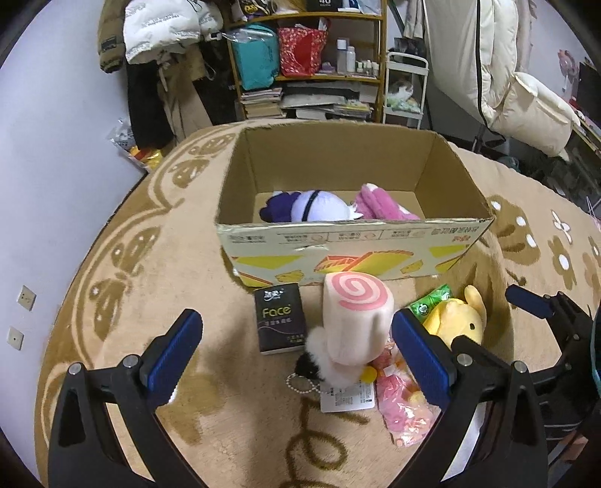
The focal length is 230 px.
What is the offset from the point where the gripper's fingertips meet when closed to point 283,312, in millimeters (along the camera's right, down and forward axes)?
(-13, 28, 79)

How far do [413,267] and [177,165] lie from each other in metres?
0.473

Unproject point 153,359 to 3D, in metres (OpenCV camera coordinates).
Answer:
(-0.052, 0.041, 0.064)

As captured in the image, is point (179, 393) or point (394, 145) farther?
point (394, 145)

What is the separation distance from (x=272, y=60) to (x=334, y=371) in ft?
3.609

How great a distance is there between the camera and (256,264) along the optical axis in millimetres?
198

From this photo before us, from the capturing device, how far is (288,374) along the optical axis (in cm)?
19.5

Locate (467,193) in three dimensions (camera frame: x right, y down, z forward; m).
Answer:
(0.178, -0.054, 0.190)

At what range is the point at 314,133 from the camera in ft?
0.783

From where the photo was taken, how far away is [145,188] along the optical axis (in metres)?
0.399

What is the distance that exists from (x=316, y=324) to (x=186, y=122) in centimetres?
113.1

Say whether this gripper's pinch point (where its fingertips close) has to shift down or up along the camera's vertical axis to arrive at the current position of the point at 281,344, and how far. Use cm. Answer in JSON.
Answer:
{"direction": "down", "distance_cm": 5.4}

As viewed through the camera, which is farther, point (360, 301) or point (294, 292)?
point (294, 292)

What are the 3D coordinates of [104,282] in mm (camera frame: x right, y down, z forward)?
(-298, 57, 263)

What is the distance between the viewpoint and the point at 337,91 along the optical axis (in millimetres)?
937

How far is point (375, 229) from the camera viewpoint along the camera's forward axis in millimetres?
156

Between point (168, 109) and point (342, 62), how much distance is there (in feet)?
2.742

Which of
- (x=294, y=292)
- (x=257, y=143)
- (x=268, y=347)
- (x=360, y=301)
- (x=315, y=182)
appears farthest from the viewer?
(x=315, y=182)

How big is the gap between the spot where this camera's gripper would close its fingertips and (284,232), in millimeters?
50

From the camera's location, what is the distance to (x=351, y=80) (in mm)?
875

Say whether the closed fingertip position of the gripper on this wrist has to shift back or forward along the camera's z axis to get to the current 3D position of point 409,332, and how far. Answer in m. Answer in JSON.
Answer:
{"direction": "back", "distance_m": 0.043}

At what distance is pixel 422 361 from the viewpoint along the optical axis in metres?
0.072

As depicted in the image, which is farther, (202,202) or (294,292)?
(202,202)

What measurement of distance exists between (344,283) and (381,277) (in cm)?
7.2

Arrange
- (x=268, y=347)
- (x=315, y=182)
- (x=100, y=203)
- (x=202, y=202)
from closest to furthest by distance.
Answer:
(x=268, y=347) → (x=315, y=182) → (x=202, y=202) → (x=100, y=203)

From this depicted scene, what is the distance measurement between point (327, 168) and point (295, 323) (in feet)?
0.625

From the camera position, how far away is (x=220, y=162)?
39.5 cm
